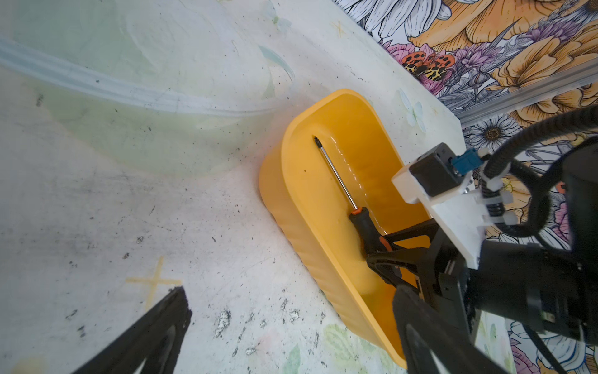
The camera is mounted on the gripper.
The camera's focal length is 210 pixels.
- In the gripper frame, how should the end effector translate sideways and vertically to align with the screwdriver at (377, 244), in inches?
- Right by 4.3 inches / down by 3.9 inches.
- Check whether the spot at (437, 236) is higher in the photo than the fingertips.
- Yes.
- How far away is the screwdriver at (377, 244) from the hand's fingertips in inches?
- Roughly 8.1 inches.
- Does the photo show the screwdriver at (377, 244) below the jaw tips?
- No.
